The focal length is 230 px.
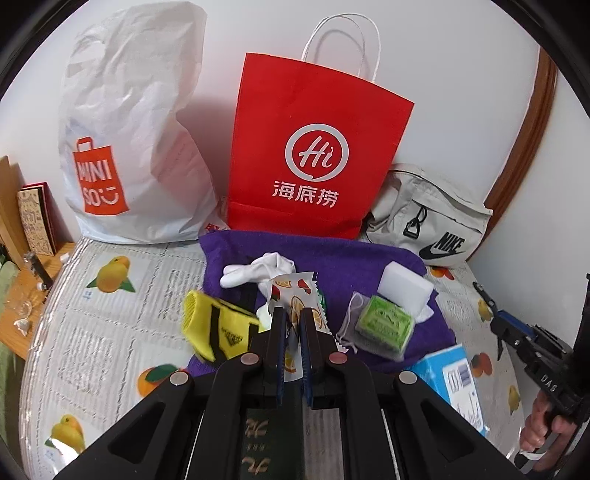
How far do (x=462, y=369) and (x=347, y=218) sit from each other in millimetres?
291

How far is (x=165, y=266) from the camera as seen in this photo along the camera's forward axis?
0.28m

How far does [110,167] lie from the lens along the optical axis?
0.17m

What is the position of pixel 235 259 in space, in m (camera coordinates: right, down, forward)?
(-0.075, 0.003, 0.300)

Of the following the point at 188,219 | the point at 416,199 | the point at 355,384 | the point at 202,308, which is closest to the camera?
the point at 355,384

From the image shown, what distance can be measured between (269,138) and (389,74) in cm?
27.6

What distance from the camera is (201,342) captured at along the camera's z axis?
167mm

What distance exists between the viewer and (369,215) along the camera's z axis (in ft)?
1.32

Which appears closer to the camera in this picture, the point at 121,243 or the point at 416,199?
the point at 121,243

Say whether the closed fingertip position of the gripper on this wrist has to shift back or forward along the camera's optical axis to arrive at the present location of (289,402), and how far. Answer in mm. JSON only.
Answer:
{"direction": "forward", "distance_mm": 27}

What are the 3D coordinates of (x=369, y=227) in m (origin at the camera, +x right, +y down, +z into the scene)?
(0.159, -0.059, 0.438)

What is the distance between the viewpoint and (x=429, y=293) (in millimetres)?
282

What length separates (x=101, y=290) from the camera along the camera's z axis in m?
0.23

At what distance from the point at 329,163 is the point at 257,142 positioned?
10.1 centimetres

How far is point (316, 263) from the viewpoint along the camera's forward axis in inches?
13.91

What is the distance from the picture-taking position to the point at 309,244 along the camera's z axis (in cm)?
34.3

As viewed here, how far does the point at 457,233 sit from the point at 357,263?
240 mm

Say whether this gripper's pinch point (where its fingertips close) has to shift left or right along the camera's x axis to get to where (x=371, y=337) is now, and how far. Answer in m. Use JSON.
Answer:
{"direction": "right", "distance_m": 0.102}

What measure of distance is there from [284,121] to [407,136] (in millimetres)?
293

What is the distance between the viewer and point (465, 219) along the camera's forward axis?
0.38m

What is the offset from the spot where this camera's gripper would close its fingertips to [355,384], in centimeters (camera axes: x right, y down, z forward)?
(2.0, 0.5, -7.0)

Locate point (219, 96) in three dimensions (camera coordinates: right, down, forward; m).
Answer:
(-0.119, -0.266, 0.294)

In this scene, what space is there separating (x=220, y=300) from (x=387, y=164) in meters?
0.29

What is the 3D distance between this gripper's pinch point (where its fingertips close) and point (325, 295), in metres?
0.20

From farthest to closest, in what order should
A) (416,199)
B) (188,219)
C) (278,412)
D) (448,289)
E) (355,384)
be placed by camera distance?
(448,289) > (416,199) > (188,219) > (278,412) > (355,384)

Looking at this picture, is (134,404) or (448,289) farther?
(448,289)

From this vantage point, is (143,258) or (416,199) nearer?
(143,258)
